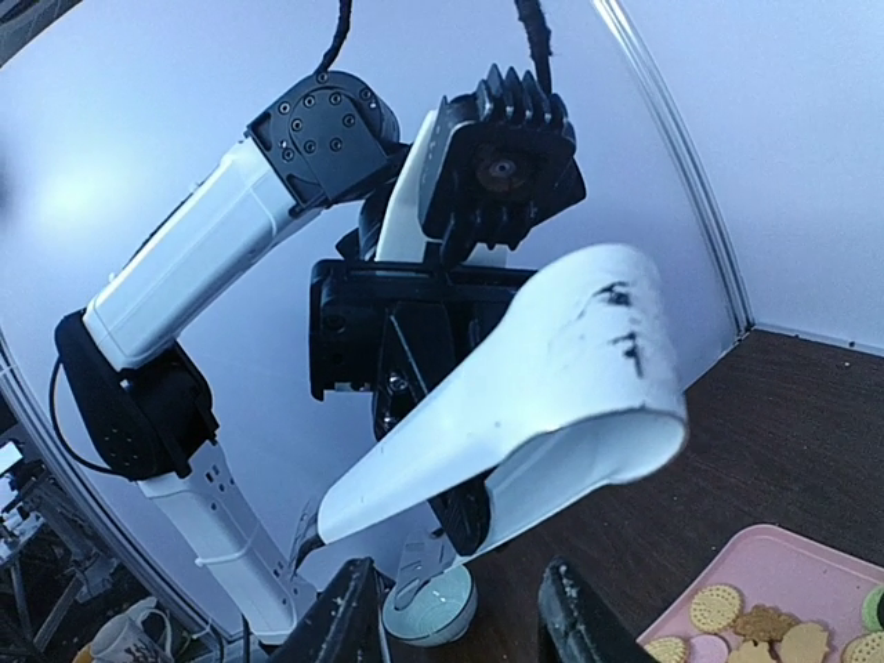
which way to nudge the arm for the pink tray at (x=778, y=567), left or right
right
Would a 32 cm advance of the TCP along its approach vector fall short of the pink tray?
no
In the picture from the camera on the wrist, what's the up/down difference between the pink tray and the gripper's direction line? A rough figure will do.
down by 23 cm
